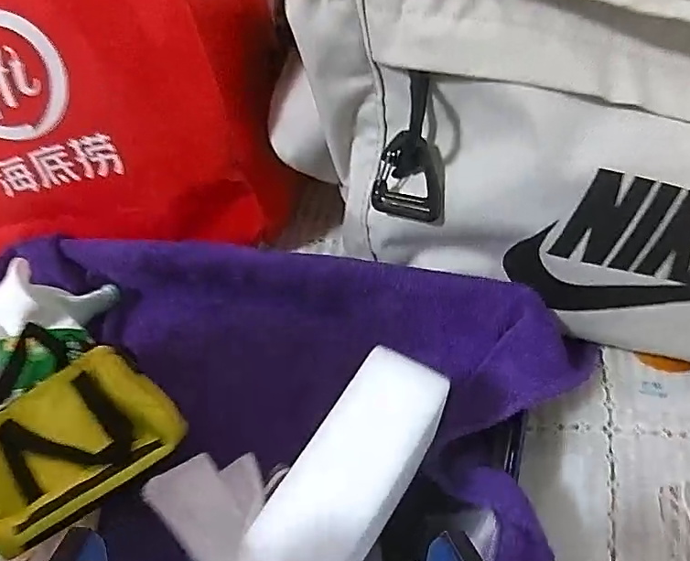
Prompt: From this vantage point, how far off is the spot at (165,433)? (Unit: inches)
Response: 9.0 in.

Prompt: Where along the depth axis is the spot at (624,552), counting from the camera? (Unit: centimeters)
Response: 18.8 cm.

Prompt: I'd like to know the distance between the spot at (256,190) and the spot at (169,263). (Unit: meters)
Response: 0.063 m.

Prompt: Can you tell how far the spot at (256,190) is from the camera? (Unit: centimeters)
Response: 30.9 cm.

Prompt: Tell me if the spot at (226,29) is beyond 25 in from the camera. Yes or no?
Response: No.

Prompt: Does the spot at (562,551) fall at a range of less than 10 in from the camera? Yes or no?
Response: Yes.

